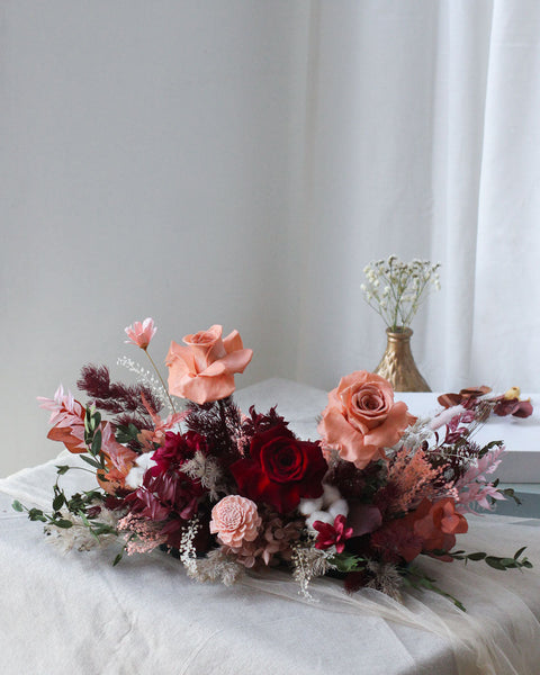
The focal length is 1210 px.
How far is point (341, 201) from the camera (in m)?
1.956
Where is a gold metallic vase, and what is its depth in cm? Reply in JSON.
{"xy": [401, 362], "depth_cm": 164.6}
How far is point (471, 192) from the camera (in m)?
1.789
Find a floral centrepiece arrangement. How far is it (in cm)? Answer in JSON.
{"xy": [270, 471], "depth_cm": 94.0}
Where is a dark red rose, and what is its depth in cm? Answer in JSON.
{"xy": [280, 469], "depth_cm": 94.1}
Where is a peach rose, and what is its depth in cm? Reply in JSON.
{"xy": [362, 419], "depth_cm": 93.0}
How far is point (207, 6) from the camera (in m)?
1.817
